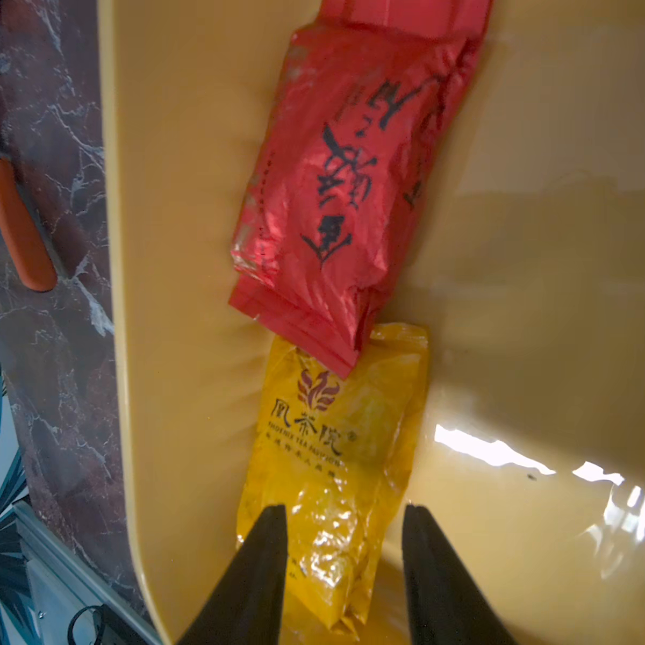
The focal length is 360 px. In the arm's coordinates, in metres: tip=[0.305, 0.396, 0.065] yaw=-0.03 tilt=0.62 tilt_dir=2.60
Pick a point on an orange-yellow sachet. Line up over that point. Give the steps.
Orange-yellow sachet: at (338, 446)
Where the gripper would land: (374, 488)
Gap right in the image ≈ -0.012 m
Gap up in the image ≈ 0.010 m
Image right, in the arm's axes = (cos(yaw), sin(yaw)) = (cos(-0.03), sin(-0.03)) = (1.000, -0.030)
Image up, in the arm's axes = (-sin(yaw), cos(yaw)) = (0.030, 1.000)
Move = gap right * image right + gap up * image up = -0.012 * (1.000, -0.030) + 0.010 * (0.030, 1.000) = (-0.012, 0.010) m
Target = tip + move = (0.305, 0.396) + (-0.012, 0.010) = (0.293, 0.406) m
Distance to move = sqrt((-0.012)^2 + 0.010^2) = 0.016 m
Lined up before the move (within 0.02 m)? 0.016 < 0.02, so yes
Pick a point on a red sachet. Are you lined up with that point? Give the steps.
Red sachet: at (338, 195)
Where the gripper would land: (374, 488)
Gap right in the image ≈ -0.009 m
Gap up in the image ≈ 0.080 m
Image right, in the arm's axes = (cos(yaw), sin(yaw)) = (cos(-0.03), sin(-0.03)) = (1.000, -0.030)
Image up, in the arm's axes = (-sin(yaw), cos(yaw)) = (0.030, 1.000)
Move = gap right * image right + gap up * image up = -0.009 * (1.000, -0.030) + 0.080 * (0.030, 1.000) = (-0.007, 0.080) m
Target = tip + move = (0.305, 0.396) + (-0.007, 0.080) = (0.298, 0.476) m
Distance to move = sqrt((-0.007)^2 + 0.080^2) = 0.080 m
Lined up (within 0.02 m)? 0.080 >= 0.02, so no
